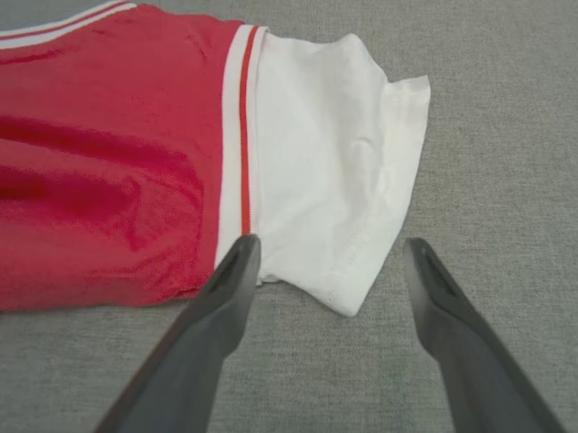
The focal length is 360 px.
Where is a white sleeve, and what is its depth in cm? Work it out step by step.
Pixel: (339, 126)
Endpoints: (256, 171), (414, 178)
Apparent size = √((414 - 256)² + (178 - 171)²) = 158 px
True size ≈ 7.6 cm
Depth = focal length · true size / apparent size = 360 · 7.6 / 158 = 17.3 cm
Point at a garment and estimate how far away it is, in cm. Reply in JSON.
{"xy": [88, 142], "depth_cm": 16.7}
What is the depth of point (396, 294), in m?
0.156
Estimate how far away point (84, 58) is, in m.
0.200
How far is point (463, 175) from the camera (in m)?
0.182
